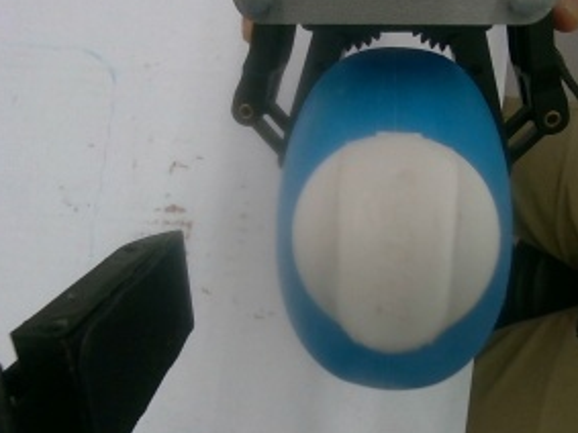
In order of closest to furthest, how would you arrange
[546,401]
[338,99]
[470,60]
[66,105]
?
[338,99] → [470,60] → [66,105] → [546,401]

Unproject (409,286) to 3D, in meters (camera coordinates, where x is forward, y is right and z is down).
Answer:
(0.059, 0.016, 0.010)

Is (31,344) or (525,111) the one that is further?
(525,111)

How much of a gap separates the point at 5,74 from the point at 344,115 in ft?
1.32

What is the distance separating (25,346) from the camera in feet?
0.25

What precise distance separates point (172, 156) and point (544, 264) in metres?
0.47

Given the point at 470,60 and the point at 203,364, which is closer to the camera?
the point at 470,60

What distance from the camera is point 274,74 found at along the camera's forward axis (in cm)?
13.5

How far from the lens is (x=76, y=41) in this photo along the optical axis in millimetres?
380

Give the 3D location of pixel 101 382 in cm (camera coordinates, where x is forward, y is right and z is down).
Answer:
(8.2, -3.3, 3.0)

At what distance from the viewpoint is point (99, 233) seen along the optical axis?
1.200ft

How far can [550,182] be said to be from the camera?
44.1 cm

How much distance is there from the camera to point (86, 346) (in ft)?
0.26

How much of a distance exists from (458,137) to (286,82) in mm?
292

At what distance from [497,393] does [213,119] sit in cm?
39.4

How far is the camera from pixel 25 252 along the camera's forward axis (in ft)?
1.23

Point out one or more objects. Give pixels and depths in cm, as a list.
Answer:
- cap (397, 244): 5.8 cm

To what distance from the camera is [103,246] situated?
36.5 centimetres
